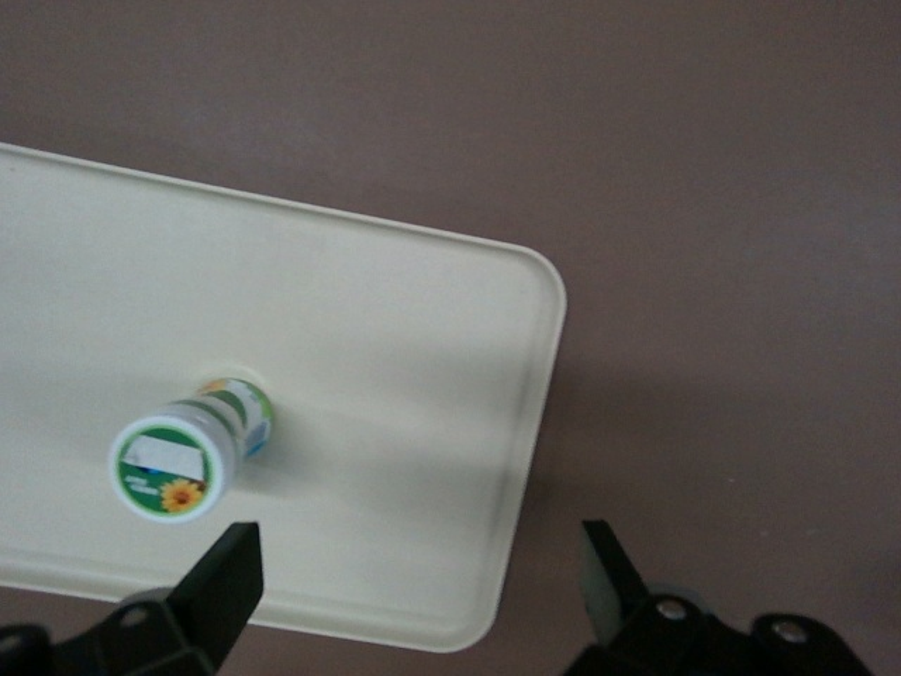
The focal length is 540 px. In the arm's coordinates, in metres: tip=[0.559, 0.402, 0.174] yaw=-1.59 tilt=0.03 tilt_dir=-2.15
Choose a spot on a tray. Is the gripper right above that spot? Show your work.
Tray: at (399, 344)
Spot straight below the gripper: (435, 382)
Gap right in the image ≈ -0.021 m
Gap up in the image ≈ 0.025 m
Image right, in the arm's axes = (cos(yaw), sin(yaw)) = (cos(-1.59), sin(-1.59)) = (-0.019, -1.000)
Image up, in the arm's axes = (-sin(yaw), cos(yaw)) = (1.000, -0.019)
Move = gap right × image right + gap up × image up = -0.021 × (-0.019, -1.000) + 0.025 × (1.000, -0.019) = (0.025, 0.021) m
New position = tip + move = (0.559, 0.402) + (0.025, 0.021) = (0.584, 0.423) m
Distance to move = √(0.025² + 0.021²) = 0.033 m
Lined up (within 0.02 m)? 0.033 ≥ 0.02, so no
